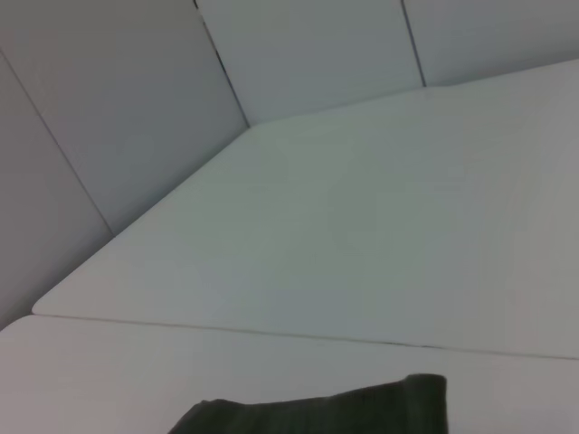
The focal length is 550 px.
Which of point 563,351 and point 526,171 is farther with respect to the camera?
point 526,171

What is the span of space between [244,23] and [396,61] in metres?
0.299

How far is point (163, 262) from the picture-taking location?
0.731m

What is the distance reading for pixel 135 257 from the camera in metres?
0.788

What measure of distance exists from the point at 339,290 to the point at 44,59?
1.971ft

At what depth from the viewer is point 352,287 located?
1.648 ft

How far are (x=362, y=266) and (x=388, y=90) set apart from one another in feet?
1.717

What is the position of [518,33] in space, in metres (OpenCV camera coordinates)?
(0.325, -0.268, 0.804)

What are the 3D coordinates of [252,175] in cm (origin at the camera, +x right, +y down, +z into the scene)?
(-6.9, -6.9, 89.7)

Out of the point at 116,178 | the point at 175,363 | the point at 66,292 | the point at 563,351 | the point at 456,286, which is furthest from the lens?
the point at 116,178

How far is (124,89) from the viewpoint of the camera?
0.931m

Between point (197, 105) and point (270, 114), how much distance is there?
153 mm

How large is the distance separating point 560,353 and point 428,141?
0.426 meters

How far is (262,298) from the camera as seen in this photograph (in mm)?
549

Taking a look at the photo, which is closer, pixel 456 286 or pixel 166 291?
pixel 456 286

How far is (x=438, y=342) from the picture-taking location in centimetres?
39.6

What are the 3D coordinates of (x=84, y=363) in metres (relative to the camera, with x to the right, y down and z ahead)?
(-0.221, 0.153, 0.581)

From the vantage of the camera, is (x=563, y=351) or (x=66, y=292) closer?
(x=563, y=351)

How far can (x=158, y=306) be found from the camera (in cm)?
62.6

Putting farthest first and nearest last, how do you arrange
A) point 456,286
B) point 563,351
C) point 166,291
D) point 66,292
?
point 66,292 → point 166,291 → point 456,286 → point 563,351

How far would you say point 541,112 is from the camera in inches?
26.19

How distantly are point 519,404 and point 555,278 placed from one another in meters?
0.119

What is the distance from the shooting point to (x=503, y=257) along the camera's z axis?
0.450 m
